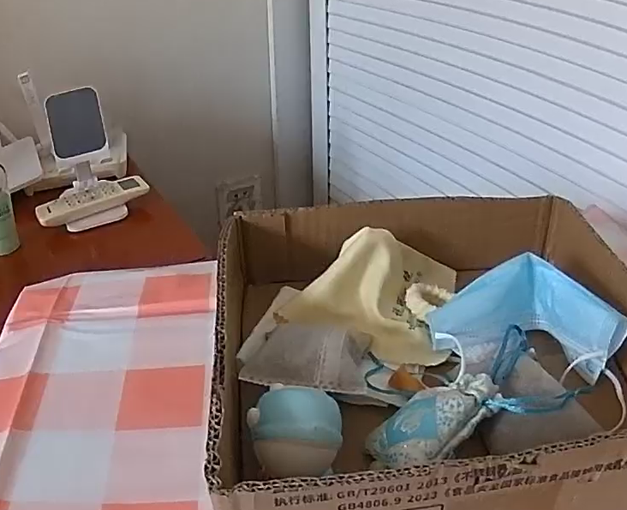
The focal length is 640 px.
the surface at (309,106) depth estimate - 108.9 centimeters
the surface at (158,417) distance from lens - 37.9 centimeters
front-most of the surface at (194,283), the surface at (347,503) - the surface at (347,503)
